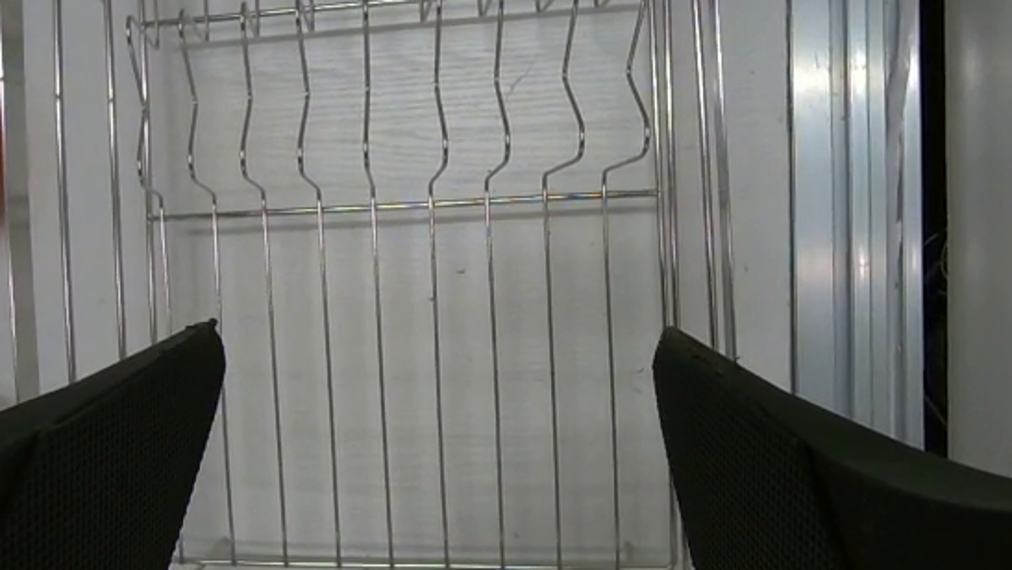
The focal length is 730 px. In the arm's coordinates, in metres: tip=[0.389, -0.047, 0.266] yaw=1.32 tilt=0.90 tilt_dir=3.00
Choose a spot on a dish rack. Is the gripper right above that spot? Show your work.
Dish rack: pixel (365, 76)
Going straight down, the gripper lands at: (520, 296)
Offset right in the picture: about -0.088 m
Offset up in the picture: about 0.123 m
Picture right, in the arm's axes = (cos(yaw), sin(yaw)) = (cos(1.32), sin(1.32)) = (0.248, 0.969)
Picture up, in the arm's axes = (-sin(yaw), cos(yaw)) = (-0.969, 0.248)
Move = offset right * picture right + offset up * picture up = -0.088 * (0.248, 0.969) + 0.123 * (-0.969, 0.248) = (-0.141, -0.055) m
Target = tip + move = (0.389, -0.047) + (-0.141, -0.055) = (0.248, -0.102) m
Length of the move = sqrt((-0.141)^2 + (-0.055)^2) = 0.151 m
Lined up (within 0.02 m)? 0.151 >= 0.02, so no
